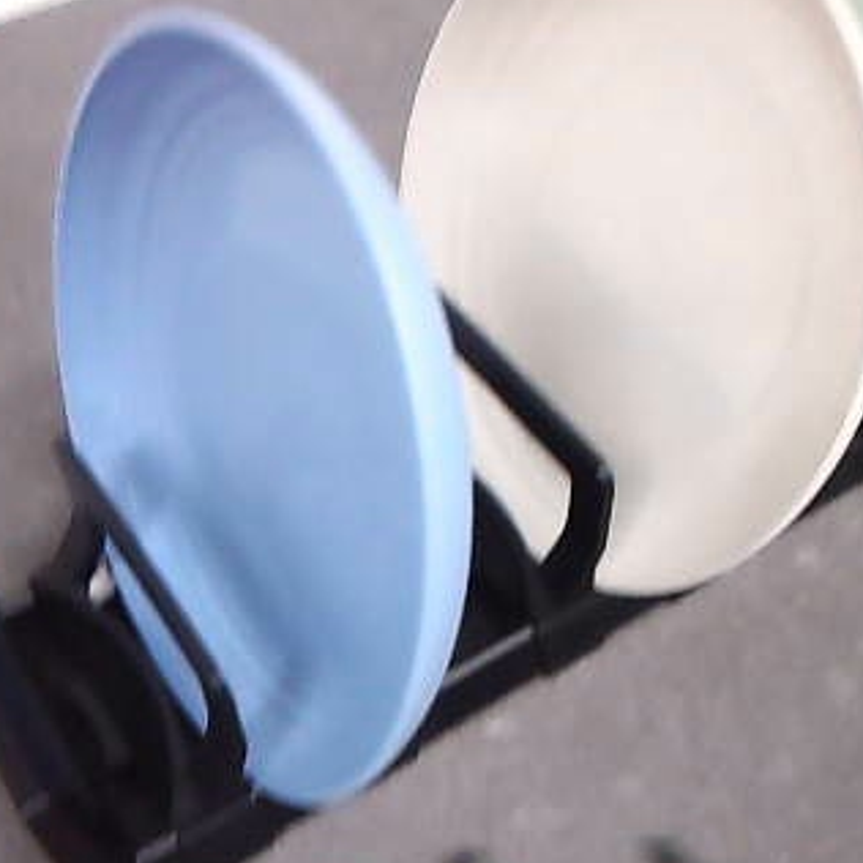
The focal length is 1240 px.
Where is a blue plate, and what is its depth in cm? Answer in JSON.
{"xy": [252, 342], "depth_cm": 35.8}
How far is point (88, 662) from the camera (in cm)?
38.9
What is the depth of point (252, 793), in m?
0.359
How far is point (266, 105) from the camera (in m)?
0.303
